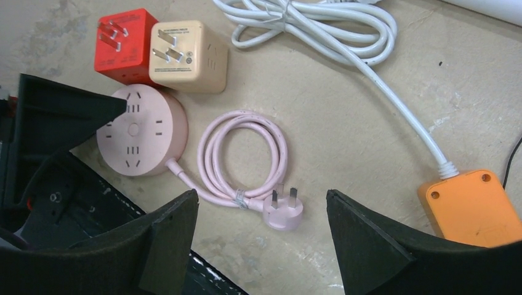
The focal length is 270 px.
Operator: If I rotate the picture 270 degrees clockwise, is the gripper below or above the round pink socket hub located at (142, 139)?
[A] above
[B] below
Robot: A
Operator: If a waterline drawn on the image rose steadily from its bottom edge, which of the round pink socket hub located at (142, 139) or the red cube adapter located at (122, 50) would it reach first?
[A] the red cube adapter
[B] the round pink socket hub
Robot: B
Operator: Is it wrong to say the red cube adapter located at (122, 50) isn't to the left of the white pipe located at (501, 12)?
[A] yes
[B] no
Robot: A
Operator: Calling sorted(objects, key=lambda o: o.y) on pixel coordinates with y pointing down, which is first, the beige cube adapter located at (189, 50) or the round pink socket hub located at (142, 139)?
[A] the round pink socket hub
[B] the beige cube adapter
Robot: B
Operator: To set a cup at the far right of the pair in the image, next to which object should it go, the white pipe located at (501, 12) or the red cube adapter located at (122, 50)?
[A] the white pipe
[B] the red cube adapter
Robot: A
